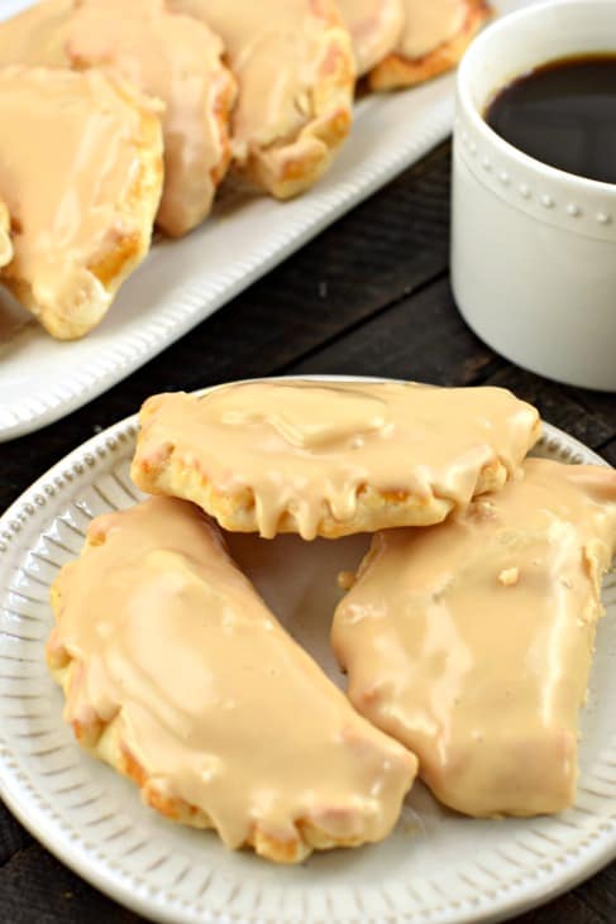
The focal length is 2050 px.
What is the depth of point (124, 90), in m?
0.738
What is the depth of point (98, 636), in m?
0.587
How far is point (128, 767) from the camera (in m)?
0.569
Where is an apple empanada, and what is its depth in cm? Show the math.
Pixel: (329, 451)
Edges: (135, 459), (538, 436)
Span in the image = sqrt((538 - 135)^2 + (459 - 436)^2) = 404 px
Real span: about 12.0 cm
Distance = focal length * real span / span in the image = 2050 * 12.0 / 404 = 60.9 cm
